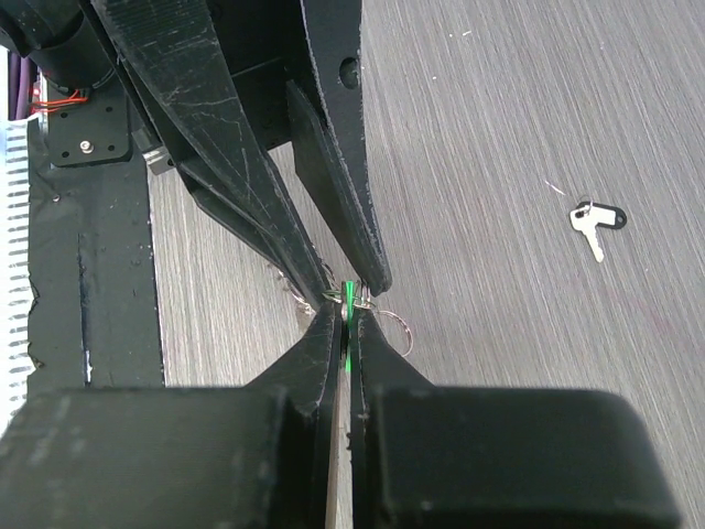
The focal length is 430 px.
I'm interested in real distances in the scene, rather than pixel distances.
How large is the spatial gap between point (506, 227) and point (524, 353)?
0.371 ft

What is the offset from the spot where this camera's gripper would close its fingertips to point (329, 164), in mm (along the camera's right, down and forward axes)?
(-5, -51, -4)

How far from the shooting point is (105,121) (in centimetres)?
39.0

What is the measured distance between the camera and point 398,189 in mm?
398

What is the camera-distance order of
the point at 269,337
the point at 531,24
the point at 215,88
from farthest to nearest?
the point at 531,24, the point at 269,337, the point at 215,88

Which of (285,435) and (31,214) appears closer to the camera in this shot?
(285,435)

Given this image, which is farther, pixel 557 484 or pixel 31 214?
pixel 31 214

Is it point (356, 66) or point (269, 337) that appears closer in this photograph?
point (356, 66)

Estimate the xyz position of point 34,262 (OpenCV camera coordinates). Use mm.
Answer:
(-271, -1, 362)

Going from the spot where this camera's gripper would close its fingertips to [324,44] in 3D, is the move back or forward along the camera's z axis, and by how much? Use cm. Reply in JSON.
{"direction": "back", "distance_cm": 2.6}

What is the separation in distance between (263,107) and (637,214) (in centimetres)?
38.8

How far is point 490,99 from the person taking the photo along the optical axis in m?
0.425

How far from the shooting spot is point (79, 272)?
0.363 meters

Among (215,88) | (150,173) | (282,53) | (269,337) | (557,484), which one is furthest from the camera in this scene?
(150,173)

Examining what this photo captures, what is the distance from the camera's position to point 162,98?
10.8 centimetres

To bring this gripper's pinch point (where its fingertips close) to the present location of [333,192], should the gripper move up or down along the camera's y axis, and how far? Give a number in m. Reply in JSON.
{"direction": "up", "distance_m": 0.044}

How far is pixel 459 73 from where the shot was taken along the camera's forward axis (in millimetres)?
431

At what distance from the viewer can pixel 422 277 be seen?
0.379m

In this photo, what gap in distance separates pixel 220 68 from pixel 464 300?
30.6cm

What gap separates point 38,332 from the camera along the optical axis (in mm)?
349

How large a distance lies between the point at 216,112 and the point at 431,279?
28.7 centimetres

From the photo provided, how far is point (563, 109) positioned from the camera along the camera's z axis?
427mm

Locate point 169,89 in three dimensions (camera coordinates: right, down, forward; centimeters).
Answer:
(-4.7, -4.4, 10.8)

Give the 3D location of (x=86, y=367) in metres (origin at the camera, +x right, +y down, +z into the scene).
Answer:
(-0.217, 0.084, 0.346)

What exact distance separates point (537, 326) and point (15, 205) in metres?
0.468

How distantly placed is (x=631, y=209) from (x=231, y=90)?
0.414 metres

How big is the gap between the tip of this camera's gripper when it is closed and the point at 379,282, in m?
0.023
